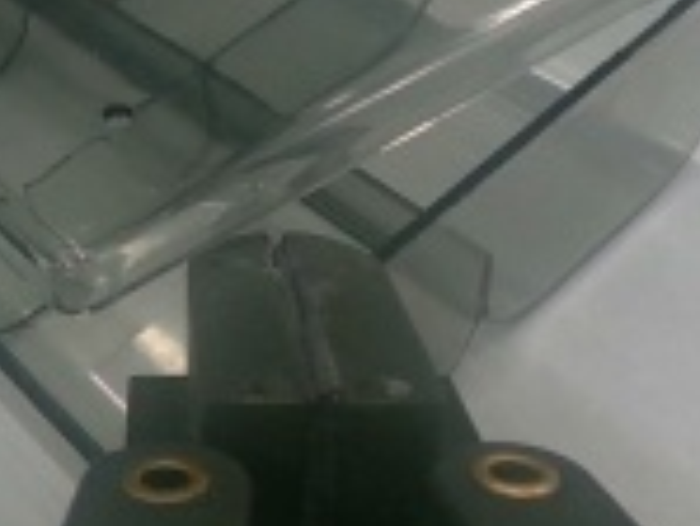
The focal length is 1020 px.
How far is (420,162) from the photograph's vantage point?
0.187 metres

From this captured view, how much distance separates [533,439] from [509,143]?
47 millimetres

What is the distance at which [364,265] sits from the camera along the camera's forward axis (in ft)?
0.337

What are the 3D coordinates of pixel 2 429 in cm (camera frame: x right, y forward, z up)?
(-5.6, 15.8, -2.7)

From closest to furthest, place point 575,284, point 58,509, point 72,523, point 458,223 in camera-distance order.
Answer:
point 72,523
point 458,223
point 58,509
point 575,284

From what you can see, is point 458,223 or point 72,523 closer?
point 72,523

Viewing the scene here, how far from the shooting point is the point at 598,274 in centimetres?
17.4

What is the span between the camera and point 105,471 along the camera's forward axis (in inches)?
2.84

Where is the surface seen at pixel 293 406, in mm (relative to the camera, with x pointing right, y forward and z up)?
(-4, 78, -11)

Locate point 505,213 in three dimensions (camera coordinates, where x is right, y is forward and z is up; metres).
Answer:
(0.020, 0.139, 0.006)

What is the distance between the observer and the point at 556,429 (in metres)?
0.156

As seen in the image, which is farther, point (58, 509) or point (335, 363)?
point (58, 509)

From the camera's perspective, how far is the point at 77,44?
201 millimetres

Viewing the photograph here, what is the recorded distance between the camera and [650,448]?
15.4 centimetres

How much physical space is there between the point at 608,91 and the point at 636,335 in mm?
43

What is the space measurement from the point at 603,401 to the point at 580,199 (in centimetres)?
3.0

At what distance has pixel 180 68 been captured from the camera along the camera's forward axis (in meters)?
0.178

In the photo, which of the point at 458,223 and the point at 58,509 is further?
the point at 58,509

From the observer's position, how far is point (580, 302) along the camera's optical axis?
171 mm

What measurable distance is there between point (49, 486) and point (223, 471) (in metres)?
0.090

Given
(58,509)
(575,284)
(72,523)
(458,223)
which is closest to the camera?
(72,523)
